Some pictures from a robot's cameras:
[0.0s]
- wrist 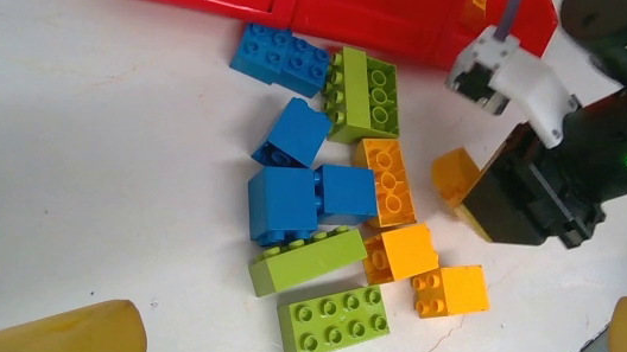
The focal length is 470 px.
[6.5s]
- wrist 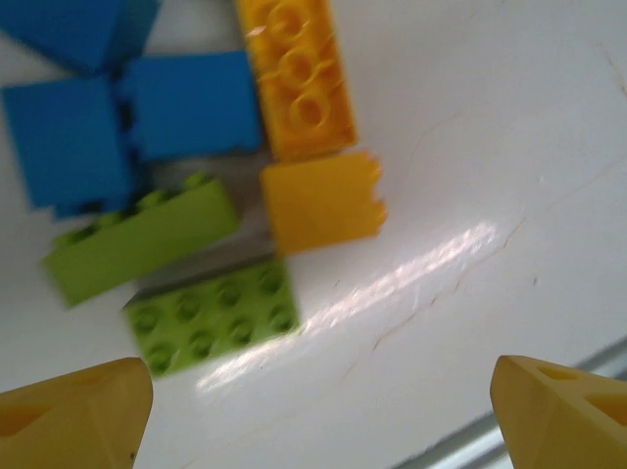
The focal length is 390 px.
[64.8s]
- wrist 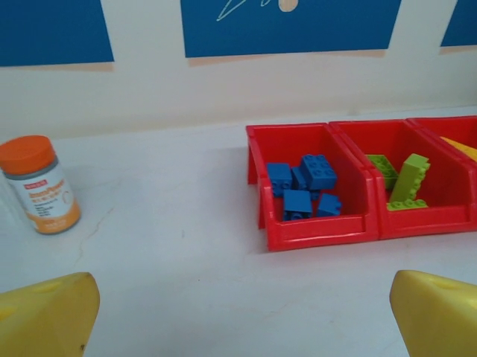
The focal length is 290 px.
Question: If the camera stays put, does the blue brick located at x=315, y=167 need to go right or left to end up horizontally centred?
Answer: left

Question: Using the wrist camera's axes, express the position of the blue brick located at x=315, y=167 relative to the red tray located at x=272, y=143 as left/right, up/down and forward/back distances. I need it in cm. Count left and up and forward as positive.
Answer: (-5.0, -3.6, -4.2)

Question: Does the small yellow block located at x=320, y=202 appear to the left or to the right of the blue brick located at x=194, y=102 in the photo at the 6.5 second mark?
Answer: right

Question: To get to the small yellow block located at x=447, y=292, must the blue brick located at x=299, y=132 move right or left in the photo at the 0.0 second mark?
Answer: right

